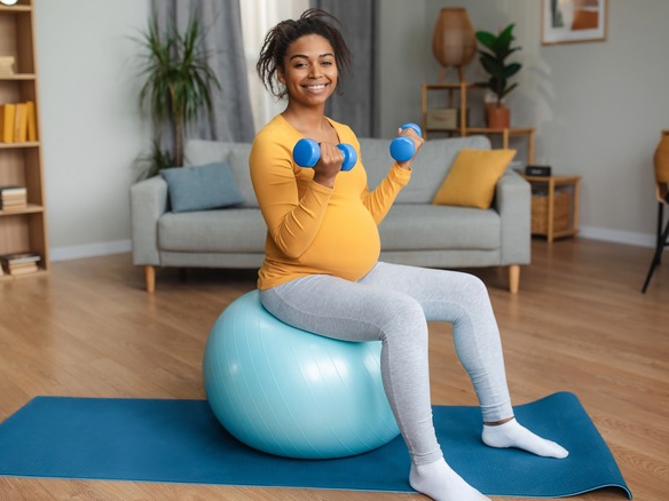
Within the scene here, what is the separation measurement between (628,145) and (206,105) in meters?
2.71

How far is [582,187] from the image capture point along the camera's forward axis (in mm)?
5994

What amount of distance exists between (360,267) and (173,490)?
747mm

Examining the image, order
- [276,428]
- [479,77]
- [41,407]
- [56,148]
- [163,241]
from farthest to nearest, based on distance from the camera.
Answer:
[479,77]
[56,148]
[163,241]
[41,407]
[276,428]

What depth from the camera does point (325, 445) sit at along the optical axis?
230cm

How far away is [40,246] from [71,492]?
10.2 ft

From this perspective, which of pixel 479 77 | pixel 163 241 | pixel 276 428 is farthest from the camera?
pixel 479 77

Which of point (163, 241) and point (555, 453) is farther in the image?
point (163, 241)

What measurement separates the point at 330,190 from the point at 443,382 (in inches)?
46.5

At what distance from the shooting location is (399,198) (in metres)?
4.82

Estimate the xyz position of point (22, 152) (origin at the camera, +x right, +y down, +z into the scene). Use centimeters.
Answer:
(-182, -57, 510)

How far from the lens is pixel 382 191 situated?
8.20 feet

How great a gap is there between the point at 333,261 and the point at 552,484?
78cm

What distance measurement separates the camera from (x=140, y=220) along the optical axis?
4.41 meters

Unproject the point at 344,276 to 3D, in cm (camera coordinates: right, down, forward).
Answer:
(3, 7, 235)

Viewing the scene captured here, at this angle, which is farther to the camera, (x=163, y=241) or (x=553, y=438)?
(x=163, y=241)

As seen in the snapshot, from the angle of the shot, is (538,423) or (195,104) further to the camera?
(195,104)

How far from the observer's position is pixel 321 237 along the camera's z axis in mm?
2265

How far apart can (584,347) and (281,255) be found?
163cm

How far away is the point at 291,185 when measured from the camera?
2.24 m

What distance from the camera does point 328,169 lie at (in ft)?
6.73

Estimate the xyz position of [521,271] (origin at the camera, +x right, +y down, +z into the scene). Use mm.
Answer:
(1026, 116, 4854)

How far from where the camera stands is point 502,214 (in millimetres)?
4353
